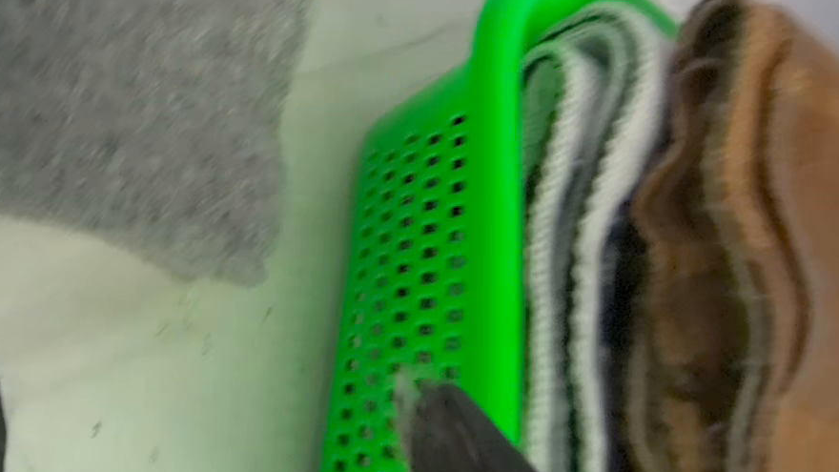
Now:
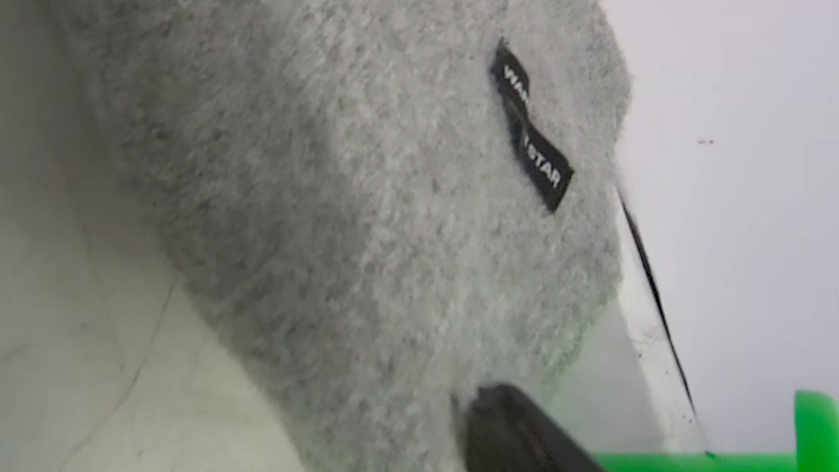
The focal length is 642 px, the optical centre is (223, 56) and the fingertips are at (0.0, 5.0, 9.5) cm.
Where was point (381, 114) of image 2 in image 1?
out of view
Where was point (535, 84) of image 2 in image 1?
out of view
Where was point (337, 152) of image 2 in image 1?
out of view
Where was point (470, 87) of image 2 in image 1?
out of view
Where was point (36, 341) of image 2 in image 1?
out of view
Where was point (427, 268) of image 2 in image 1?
[41, 56]
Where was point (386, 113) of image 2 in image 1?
out of view
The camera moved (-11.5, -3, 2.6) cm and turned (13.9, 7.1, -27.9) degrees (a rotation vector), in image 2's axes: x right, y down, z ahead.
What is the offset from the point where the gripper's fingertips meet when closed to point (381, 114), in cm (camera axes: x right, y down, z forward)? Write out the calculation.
Match in image 1: out of view, so can't triangulate
Depth ≈ 12.5 cm
Right of the camera = (x − centre x) × depth / focal length = (381 − 223) × 12.5 / 642 = 3.1 cm
Down from the camera = (y − centre y) × depth / focal length = (114 − 56) × 12.5 / 642 = 1.1 cm
From the fingertips = (right, down, depth) − fingertips = (3.1, 1.1, 12.5) − (0.0, 5.0, 9.5) = (3.1, -3.9, 3.0) cm
Between the fingers? no
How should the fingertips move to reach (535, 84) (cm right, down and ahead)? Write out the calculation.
Match in image 1: out of view, so can't triangulate
Depth ≈ 18.9 cm
Right of the camera = (x − centre x) × depth / focal length = (535 − 223) × 18.9 / 642 = 9.2 cm
Down from the camera = (y − centre y) × depth / focal length = (84 − 56) × 18.9 / 642 = 0.8 cm
From the fingertips = (right, down, depth) − fingertips = (9.2, 0.8, 18.9) − (0.0, 5.0, 9.5) = (9.2, -4.2, 9.4) cm
Between the fingers? no
